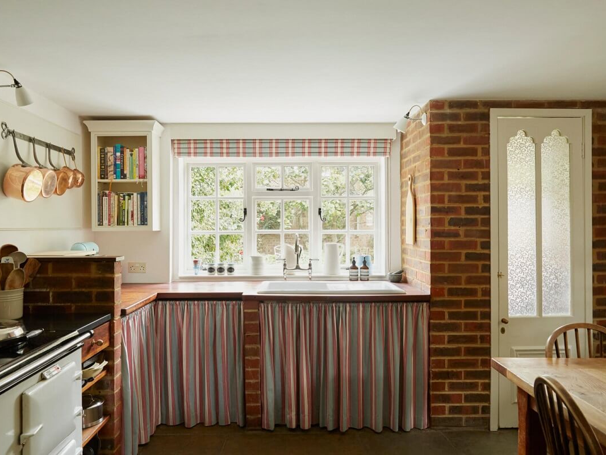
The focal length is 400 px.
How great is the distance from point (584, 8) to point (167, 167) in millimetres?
2887

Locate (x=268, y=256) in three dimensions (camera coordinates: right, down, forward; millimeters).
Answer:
(-317, 260, 3586)

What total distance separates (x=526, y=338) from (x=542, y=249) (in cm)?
62

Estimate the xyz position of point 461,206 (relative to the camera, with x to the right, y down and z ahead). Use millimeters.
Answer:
(1080, -142, 2747)

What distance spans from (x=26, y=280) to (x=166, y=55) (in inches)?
53.5

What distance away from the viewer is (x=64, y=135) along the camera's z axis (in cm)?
287

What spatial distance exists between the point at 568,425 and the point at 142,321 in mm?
2274

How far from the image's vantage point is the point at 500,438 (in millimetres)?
2654

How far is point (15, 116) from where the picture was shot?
2346 mm

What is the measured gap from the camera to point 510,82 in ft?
8.13

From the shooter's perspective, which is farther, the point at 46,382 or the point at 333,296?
the point at 333,296

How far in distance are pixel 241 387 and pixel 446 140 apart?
2211mm

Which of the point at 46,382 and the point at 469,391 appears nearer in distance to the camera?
the point at 46,382

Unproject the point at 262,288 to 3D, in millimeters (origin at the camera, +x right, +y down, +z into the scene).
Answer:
(-303, 450, 2909)

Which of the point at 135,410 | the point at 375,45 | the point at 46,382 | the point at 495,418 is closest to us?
the point at 46,382

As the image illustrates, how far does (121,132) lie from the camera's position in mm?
3108

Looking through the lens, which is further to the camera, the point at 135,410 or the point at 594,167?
the point at 594,167

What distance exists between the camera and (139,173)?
3158mm

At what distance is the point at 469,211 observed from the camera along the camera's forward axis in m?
2.75

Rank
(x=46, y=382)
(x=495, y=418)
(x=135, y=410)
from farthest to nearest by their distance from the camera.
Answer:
(x=495, y=418), (x=135, y=410), (x=46, y=382)

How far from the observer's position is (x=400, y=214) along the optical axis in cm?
346

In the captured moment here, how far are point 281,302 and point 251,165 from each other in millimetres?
1406

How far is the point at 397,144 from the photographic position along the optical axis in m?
3.45
